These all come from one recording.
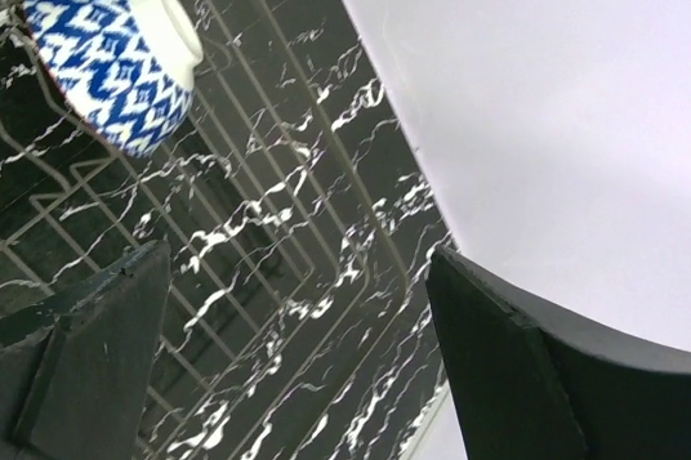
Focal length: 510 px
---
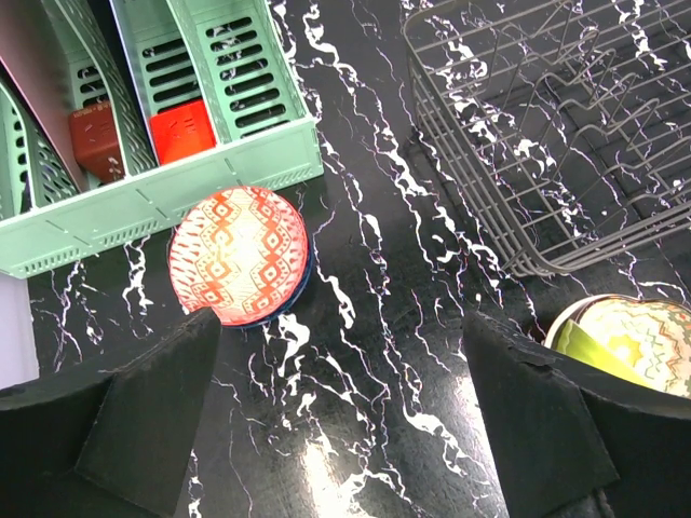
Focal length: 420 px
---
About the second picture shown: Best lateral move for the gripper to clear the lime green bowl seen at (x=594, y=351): left.
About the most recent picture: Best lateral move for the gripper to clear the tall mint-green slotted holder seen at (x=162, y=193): right.
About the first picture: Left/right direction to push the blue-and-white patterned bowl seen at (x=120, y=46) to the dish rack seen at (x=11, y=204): left.
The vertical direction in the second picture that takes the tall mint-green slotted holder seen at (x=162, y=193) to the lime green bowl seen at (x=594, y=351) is down.
